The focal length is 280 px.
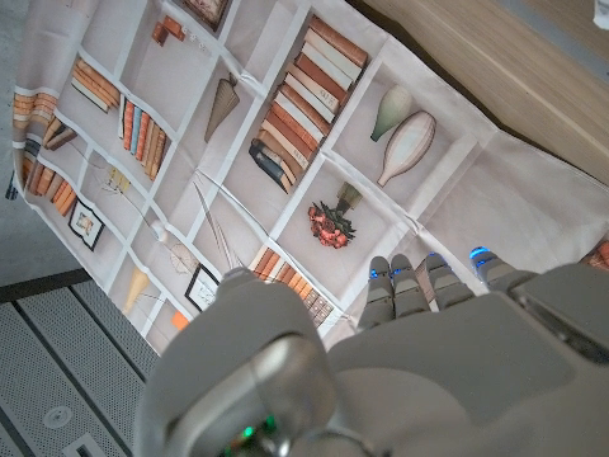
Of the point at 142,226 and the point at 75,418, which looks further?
the point at 75,418

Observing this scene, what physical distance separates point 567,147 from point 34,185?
1.20 meters

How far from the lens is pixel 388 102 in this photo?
17.52 inches

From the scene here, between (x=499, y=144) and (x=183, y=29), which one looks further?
(x=183, y=29)

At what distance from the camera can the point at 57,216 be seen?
0.88 meters

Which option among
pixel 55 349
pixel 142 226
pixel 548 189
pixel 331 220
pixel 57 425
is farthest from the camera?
pixel 55 349

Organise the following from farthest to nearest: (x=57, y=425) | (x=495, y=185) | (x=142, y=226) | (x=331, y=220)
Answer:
1. (x=57, y=425)
2. (x=142, y=226)
3. (x=331, y=220)
4. (x=495, y=185)

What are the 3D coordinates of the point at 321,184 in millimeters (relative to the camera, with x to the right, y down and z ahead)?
(35, -73, 516)

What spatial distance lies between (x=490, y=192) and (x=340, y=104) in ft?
0.89

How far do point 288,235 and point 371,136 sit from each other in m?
0.23

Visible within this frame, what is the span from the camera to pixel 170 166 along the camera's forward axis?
0.69 m

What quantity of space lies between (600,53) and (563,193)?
0.723 ft

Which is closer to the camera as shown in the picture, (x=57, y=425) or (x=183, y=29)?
(x=183, y=29)

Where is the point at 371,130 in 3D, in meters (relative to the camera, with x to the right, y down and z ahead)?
(0.114, -0.150, 0.465)

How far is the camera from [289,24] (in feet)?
1.67

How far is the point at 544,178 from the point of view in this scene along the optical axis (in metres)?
0.35

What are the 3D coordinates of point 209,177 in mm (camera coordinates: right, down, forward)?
(-194, -98, 630)

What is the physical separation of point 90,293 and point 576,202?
1912mm

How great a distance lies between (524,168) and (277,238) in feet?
1.40

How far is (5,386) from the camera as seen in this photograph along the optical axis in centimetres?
114.3

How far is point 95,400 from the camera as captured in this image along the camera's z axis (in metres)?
1.21

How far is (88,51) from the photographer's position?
2.362ft

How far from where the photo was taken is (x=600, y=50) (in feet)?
0.57
